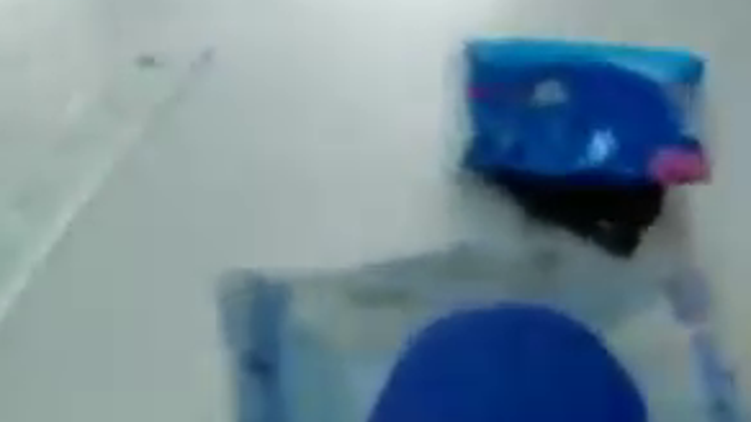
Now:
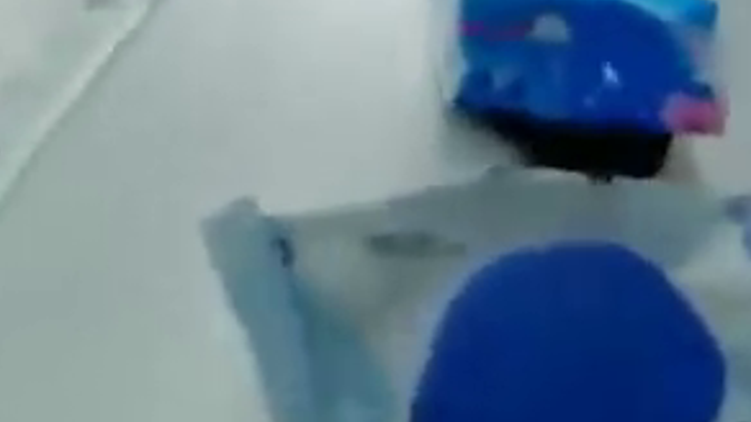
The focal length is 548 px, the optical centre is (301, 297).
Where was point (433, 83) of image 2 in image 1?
[447, 141]
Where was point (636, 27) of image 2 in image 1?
[630, 88]
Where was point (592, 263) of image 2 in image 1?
moved
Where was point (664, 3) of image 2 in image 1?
[657, 65]
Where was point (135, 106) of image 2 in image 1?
[178, 160]
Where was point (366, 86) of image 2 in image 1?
[385, 146]
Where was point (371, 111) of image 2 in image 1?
[389, 170]
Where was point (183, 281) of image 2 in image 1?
[218, 316]
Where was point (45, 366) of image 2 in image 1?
[92, 384]
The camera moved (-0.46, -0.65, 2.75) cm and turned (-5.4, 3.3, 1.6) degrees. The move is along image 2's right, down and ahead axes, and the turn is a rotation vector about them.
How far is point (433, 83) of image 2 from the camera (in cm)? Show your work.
In image 1: (447, 141)
Lens distortion: too large to triangulate
Depth by eye ~ 24.2 cm
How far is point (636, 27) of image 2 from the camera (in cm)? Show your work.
In image 1: (630, 88)
Lens distortion: too large to triangulate
Depth by eye ~ 18.5 cm
